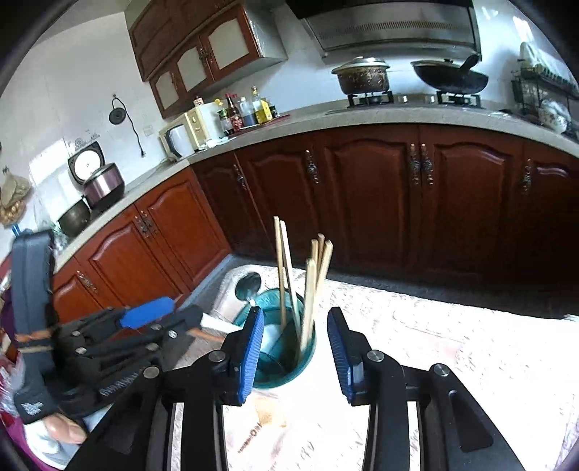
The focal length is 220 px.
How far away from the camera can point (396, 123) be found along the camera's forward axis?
56.8 centimetres

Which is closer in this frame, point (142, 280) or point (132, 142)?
point (142, 280)

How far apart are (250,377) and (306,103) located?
57.55 inches

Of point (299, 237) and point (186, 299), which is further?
point (186, 299)

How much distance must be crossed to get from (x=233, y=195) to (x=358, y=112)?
31.72 inches

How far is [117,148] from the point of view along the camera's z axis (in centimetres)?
111.2

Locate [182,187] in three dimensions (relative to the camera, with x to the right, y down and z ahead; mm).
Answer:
(-637, -411, 1154)

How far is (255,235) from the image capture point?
4.346ft

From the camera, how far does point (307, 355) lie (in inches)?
9.05

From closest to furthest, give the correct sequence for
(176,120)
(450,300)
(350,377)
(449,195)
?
1. (350,377)
2. (449,195)
3. (450,300)
4. (176,120)

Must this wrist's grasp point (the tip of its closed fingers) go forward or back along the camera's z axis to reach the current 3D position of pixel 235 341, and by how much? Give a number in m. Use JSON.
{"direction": "back", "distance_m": 0.033}

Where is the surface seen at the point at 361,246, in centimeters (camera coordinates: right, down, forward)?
(32.2, -5.3, 98.9)

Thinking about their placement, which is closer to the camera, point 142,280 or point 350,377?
point 350,377

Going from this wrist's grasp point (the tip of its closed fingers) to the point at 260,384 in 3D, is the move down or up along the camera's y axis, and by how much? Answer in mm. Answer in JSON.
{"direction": "down", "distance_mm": 106}

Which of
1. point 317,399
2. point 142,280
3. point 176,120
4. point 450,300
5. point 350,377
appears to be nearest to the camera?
point 350,377

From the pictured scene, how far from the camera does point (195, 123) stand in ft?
3.817

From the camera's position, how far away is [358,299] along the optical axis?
1.132ft

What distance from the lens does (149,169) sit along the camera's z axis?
138.3 centimetres

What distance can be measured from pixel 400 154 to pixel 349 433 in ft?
2.543

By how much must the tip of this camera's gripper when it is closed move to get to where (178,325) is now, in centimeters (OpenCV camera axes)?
(-8.6, 1.5, 1.9)

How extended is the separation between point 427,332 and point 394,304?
0.228 ft

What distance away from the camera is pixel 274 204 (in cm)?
108.6

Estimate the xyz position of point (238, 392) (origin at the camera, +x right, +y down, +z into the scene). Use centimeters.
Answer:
(-2.0, 5.0, 7.1)

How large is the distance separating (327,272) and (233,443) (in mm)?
1029

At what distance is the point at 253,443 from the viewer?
0.242 m

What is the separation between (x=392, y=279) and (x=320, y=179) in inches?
23.42

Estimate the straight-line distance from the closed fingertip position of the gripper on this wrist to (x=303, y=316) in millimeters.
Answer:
84
